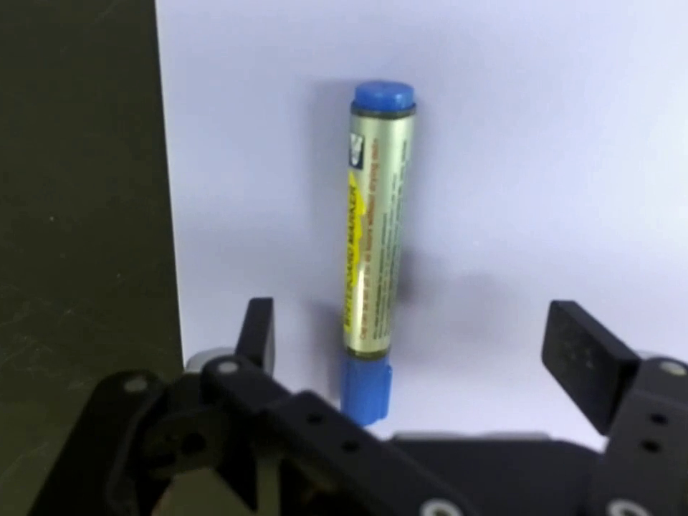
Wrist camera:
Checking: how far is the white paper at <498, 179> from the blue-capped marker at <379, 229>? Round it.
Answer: 5cm
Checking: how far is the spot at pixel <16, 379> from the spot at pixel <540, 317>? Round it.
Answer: 22cm
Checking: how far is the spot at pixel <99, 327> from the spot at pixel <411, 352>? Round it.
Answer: 12cm
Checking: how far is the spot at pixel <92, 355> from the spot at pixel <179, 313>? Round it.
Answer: 4cm
